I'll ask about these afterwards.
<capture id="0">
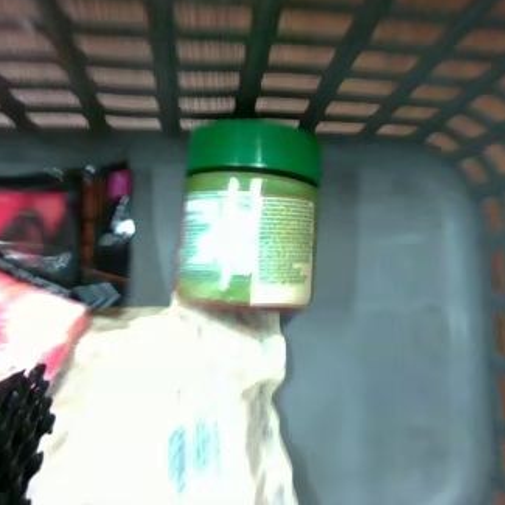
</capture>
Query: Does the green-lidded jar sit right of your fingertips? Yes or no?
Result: No.
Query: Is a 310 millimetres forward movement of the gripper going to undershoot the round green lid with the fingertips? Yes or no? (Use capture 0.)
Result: No.
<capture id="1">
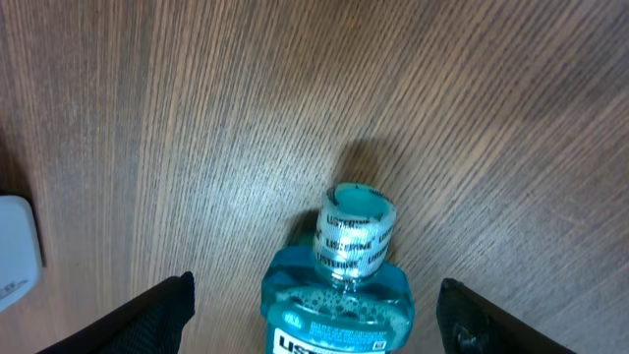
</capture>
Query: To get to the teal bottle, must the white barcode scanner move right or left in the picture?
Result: Right.
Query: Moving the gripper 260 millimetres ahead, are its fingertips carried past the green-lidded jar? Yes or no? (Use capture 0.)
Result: Yes.
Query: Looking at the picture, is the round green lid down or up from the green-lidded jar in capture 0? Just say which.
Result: Up.
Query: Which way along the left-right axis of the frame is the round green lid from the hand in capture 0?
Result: Left.
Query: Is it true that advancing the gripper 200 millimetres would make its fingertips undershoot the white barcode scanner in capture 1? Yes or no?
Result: No.
